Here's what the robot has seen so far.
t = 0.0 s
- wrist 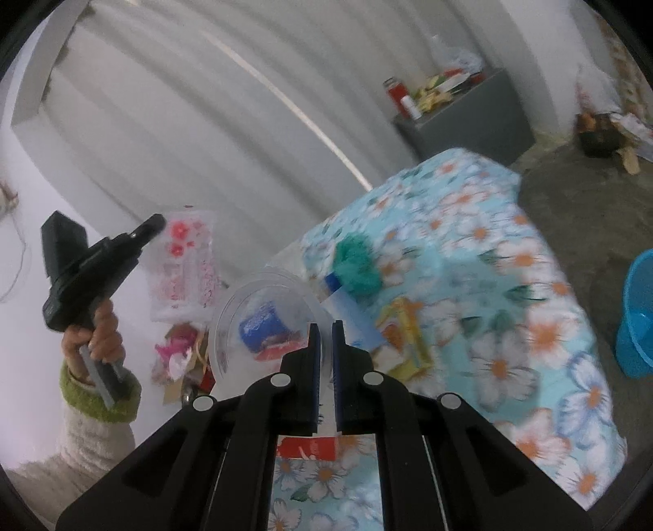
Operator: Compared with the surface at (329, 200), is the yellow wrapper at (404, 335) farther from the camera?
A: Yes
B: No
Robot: B
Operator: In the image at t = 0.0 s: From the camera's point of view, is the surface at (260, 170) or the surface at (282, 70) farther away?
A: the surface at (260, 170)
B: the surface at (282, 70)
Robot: A
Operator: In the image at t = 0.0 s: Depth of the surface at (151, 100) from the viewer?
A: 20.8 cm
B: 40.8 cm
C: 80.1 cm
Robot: C
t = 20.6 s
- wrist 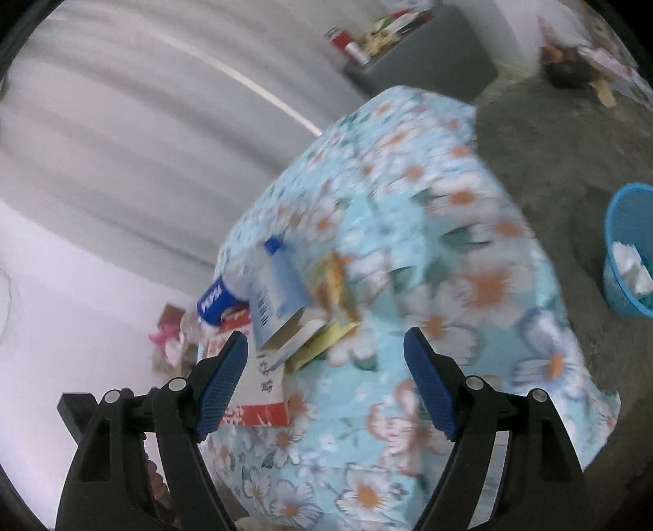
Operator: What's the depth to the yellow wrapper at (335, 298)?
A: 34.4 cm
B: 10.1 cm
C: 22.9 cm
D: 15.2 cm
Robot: C
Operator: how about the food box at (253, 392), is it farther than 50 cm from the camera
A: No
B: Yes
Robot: A
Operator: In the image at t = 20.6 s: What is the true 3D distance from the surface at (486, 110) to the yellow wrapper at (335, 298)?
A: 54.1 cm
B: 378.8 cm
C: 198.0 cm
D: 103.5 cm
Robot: D
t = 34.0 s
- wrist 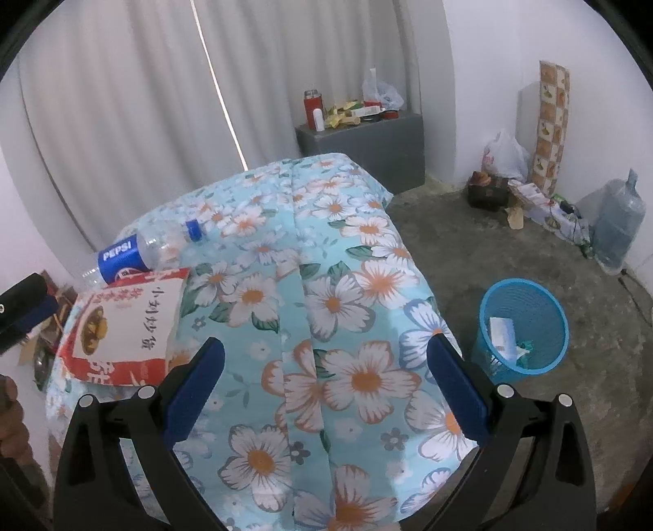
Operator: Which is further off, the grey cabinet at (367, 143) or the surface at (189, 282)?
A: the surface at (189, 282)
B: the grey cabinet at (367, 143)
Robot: B
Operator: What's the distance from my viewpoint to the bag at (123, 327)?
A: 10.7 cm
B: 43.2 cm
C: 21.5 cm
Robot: C
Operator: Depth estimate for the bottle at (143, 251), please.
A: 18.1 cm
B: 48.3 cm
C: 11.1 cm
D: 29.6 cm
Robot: D
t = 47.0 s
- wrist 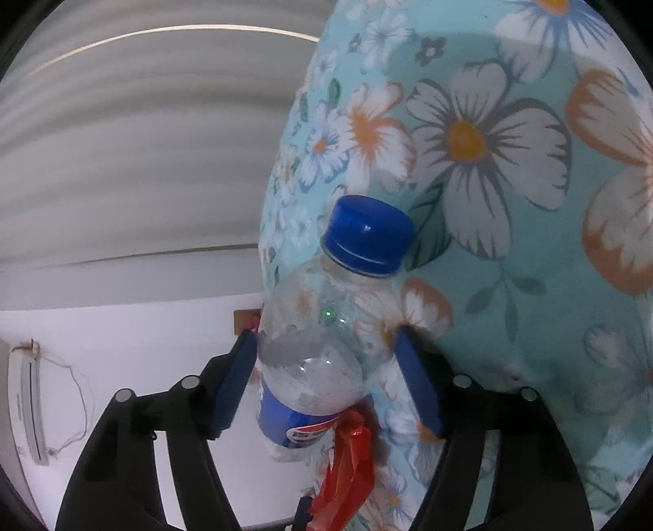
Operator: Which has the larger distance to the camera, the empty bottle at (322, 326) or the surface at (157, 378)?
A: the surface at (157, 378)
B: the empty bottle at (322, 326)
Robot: A
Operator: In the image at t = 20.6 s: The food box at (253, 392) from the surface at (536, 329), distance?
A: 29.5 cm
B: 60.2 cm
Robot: A
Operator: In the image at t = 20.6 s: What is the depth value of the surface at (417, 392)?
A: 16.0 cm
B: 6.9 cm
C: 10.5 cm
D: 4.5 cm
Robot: A
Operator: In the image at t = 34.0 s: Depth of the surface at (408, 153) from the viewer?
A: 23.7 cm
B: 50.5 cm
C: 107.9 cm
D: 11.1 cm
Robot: C
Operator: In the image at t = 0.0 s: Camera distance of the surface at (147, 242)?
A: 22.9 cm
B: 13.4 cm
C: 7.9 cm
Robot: A
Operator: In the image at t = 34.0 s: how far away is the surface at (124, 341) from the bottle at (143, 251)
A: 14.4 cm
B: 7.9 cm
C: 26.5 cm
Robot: A
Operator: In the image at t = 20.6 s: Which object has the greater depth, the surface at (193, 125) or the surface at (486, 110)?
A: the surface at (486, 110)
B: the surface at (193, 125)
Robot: B
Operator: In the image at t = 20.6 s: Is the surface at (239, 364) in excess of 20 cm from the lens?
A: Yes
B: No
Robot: B
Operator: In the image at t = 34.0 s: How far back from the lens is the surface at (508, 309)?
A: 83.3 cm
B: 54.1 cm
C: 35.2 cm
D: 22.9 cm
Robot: B
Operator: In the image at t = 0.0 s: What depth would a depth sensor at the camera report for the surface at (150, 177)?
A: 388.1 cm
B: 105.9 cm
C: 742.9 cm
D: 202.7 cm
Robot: B
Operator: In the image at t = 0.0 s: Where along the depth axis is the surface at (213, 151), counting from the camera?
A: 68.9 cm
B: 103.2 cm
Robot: B
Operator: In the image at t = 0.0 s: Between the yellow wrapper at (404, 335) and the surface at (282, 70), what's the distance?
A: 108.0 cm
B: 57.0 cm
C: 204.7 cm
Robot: A
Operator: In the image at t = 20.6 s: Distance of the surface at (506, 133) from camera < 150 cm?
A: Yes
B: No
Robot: A
